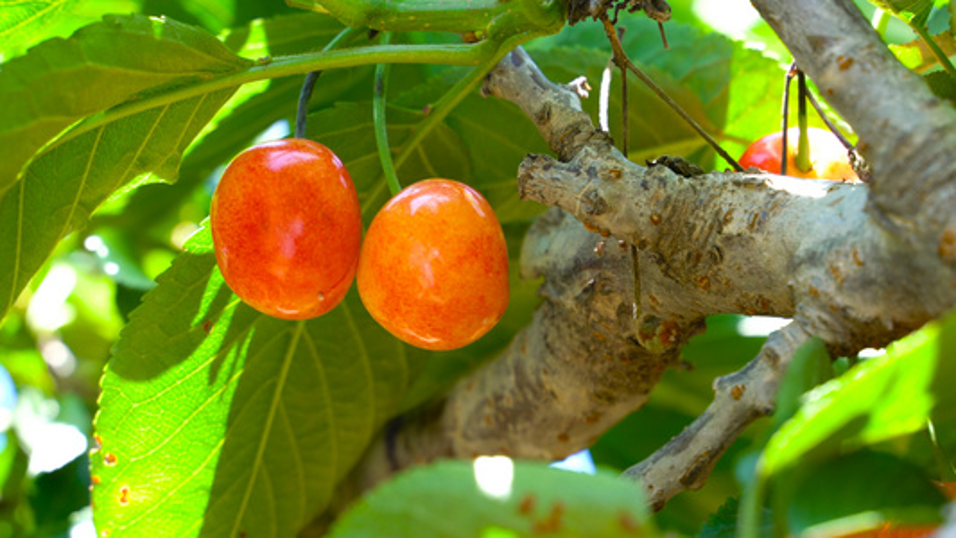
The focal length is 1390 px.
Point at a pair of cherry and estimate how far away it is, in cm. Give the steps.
Pixel: (327, 246)
Edge pixels: (212, 203), (506, 289)
Apparent size = √((506 - 212)² + (289 - 203)²) = 306 px
Physical size ≈ 4.6 cm
Depth = focal length × physical size / apparent size = 1390 × 4.6 / 306 = 20.9 cm
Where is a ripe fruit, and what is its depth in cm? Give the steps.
Pixel: (287, 228)
Edge pixels: (278, 140), (296, 318)
Apparent size = √((296 - 278)² + (318 - 140)²) = 179 px
Physical size ≈ 2.7 cm
Depth = focal length × physical size / apparent size = 1390 × 2.7 / 179 = 21.0 cm
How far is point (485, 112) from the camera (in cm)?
26.0
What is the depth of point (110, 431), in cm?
23.5
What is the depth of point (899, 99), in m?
0.16
